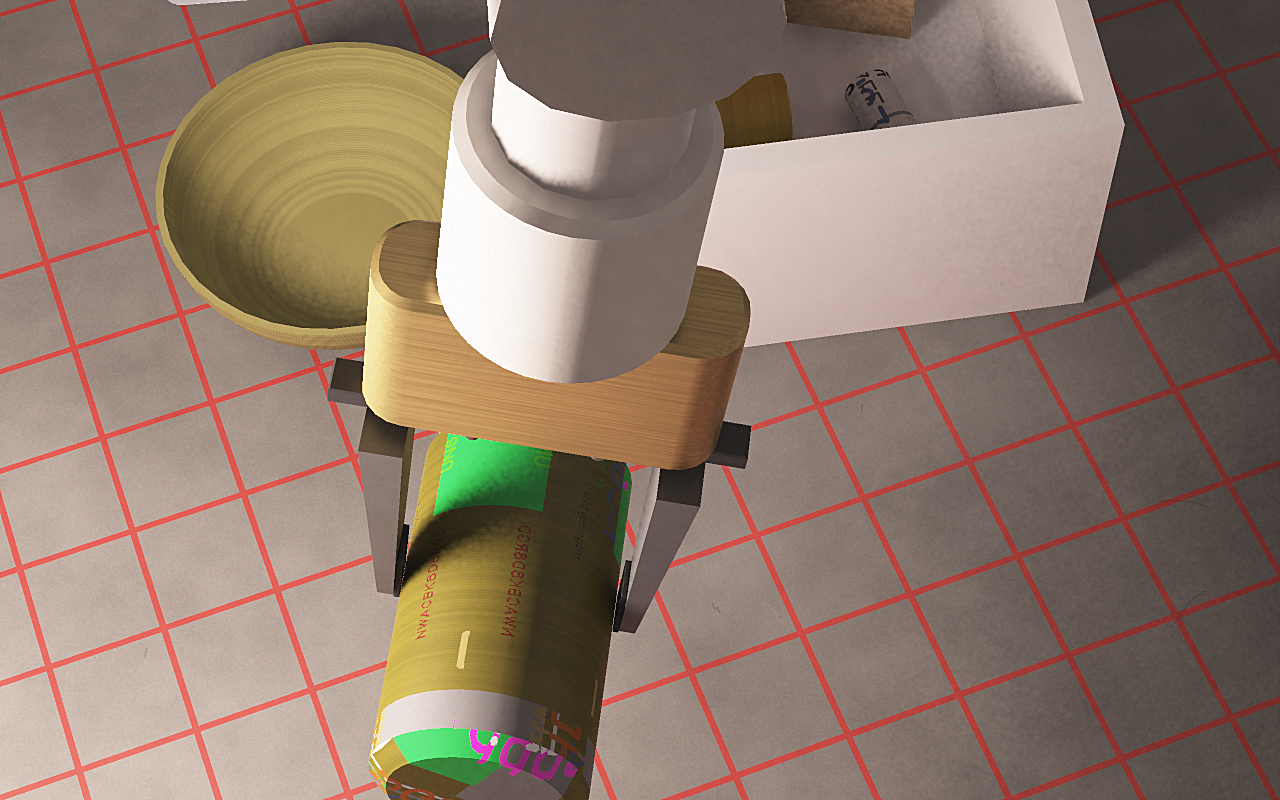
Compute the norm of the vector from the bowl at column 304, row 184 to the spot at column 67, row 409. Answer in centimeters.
Just about 13.8 centimetres.
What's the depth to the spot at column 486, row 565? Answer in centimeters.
About 77.5 centimetres from the camera.
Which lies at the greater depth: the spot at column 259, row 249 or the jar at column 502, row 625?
I think the spot at column 259, row 249.
